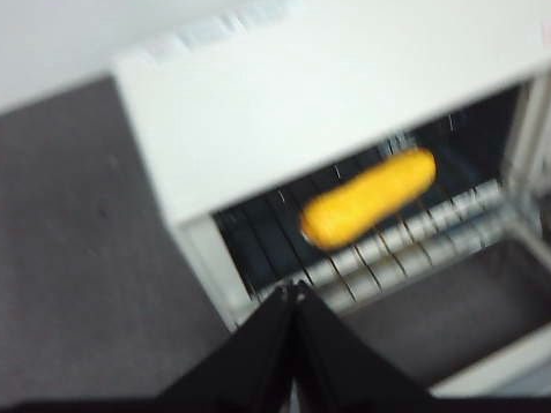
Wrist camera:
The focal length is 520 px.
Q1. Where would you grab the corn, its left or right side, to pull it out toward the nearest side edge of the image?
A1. Right.

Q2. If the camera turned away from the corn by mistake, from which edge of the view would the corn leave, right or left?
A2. Right.

